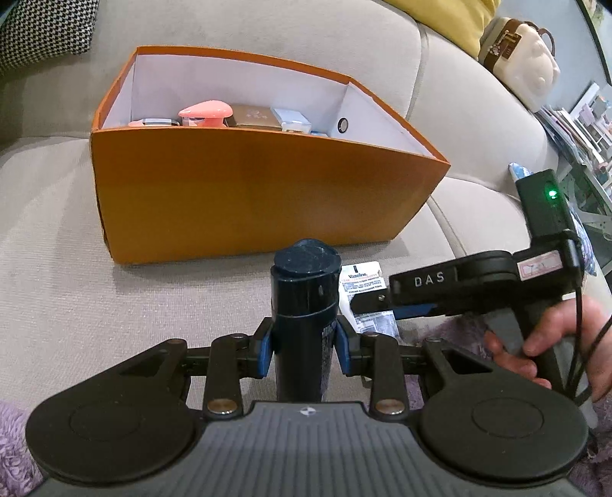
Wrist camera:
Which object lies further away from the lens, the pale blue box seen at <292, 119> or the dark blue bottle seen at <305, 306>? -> The pale blue box
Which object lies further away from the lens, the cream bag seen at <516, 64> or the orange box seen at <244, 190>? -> The cream bag
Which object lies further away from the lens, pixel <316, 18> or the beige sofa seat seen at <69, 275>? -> Pixel <316, 18>
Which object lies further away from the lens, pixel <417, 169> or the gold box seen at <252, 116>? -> The gold box seen at <252, 116>
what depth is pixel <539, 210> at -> 15.2 cm
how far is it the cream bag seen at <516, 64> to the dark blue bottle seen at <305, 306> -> 82.0 cm
